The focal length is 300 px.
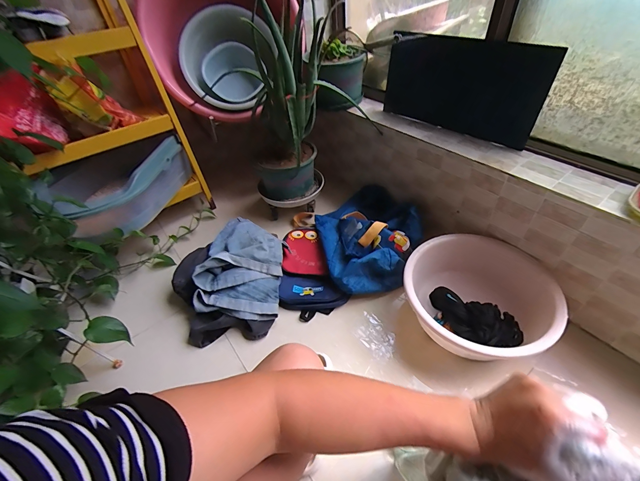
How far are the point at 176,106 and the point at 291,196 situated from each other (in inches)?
22.01

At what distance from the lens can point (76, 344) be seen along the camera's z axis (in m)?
0.845

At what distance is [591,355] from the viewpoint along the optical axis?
2.734 feet

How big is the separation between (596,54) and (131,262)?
147.5 cm

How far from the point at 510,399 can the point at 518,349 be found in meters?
0.492

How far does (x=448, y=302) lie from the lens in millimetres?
861

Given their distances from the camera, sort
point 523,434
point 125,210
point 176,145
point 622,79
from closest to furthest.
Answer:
point 523,434, point 622,79, point 125,210, point 176,145

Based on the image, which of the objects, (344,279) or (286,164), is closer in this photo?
(344,279)

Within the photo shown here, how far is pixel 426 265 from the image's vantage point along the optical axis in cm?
94.4

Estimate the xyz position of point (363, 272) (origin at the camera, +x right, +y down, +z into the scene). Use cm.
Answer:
(13.4, 9.9, 92.8)

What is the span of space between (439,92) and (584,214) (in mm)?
549

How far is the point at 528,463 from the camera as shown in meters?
0.252

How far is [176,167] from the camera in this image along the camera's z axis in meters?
1.158

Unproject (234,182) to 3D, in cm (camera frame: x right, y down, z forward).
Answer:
(-45.6, -30.9, 161.5)

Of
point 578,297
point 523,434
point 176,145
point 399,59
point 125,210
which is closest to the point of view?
point 523,434

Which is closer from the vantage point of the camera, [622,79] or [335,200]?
[622,79]

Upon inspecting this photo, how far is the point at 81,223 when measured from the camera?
0.864 meters

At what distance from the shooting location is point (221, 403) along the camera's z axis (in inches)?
10.18

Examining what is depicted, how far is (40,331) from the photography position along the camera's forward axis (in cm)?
77.0

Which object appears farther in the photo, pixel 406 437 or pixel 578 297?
pixel 578 297

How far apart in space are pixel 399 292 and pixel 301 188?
21.53 inches

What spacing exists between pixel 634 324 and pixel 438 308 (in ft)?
1.447

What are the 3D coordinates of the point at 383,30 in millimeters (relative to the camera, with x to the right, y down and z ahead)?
(240, -791, 1140)
